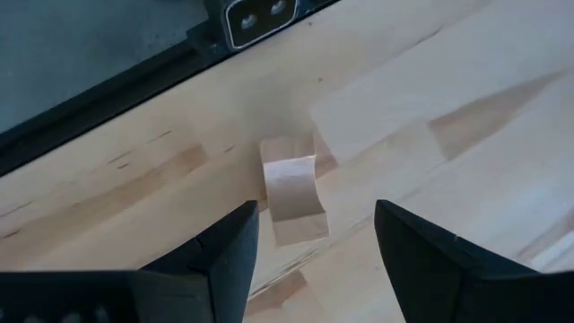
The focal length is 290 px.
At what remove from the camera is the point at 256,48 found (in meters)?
0.186

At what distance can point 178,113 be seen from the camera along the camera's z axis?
0.588ft

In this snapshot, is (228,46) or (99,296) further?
(228,46)

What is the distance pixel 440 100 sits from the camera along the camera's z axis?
0.667 ft

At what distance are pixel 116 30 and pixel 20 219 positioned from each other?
0.132 metres

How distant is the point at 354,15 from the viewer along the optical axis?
0.196m

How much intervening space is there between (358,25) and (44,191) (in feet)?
0.727

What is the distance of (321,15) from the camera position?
193mm

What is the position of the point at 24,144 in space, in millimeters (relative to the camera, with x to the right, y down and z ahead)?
(-155, -10, 166)

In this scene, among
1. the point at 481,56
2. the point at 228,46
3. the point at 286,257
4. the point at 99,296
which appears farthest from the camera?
the point at 481,56

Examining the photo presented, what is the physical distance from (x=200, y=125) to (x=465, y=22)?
199mm

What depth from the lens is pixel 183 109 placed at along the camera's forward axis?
0.180 meters

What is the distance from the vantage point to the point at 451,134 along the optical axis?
0.204 m

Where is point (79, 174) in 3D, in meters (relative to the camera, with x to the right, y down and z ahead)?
(-0.127, 0.007, 0.171)

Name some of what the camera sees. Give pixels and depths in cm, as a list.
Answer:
- plain wood block (293,187): 16.9 cm

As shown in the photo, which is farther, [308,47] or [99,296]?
[308,47]

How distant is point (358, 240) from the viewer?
193 mm

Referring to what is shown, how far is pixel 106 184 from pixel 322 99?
0.144 metres
